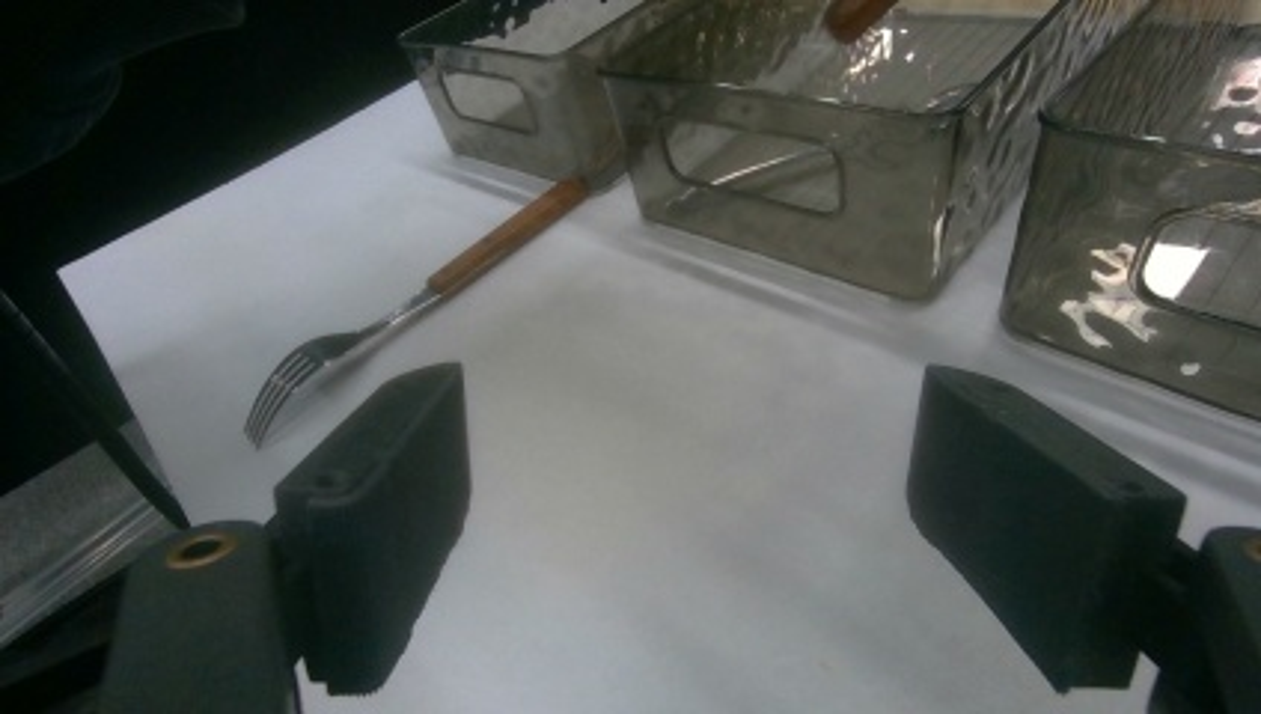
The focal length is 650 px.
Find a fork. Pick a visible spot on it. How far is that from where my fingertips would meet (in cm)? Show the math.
Where the fingertips would meet: pixel (680, 394), depth ~ 11.2 cm
Fork: pixel (322, 352), depth ~ 28.5 cm
Forward = object depth - fingertip depth = 28.5 - 11.2 = 17.3 cm
Right of the fingertips ~ -14.4 cm
Down from the fingertips ~ -0.8 cm
Straight-line distance = sqrt(forward**2 + right**2 + down**2) = sqrt(17.3**2 + (-14.4)**2 + (-0.8)**2) = 22.5 cm
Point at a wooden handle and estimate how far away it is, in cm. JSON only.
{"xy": [554, 203], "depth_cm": 34.1}
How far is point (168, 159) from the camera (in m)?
0.808
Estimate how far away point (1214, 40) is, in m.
0.289
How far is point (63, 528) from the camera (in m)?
1.172
